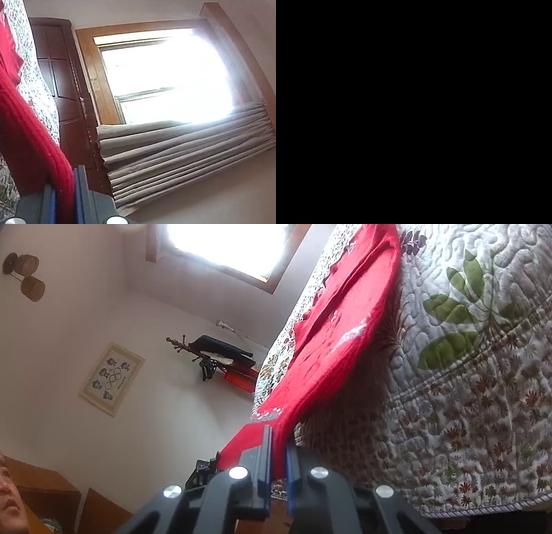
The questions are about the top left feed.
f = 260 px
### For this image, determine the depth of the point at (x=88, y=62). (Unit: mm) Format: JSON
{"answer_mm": 2038}

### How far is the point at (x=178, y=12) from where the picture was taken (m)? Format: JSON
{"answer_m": 2.549}

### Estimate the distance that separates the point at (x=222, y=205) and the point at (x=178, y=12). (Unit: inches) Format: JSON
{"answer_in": 73.3}

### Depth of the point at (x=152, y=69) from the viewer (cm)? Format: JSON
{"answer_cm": 229.5}

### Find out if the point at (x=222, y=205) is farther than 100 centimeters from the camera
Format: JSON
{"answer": true}

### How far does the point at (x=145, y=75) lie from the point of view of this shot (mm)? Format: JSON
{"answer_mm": 2254}

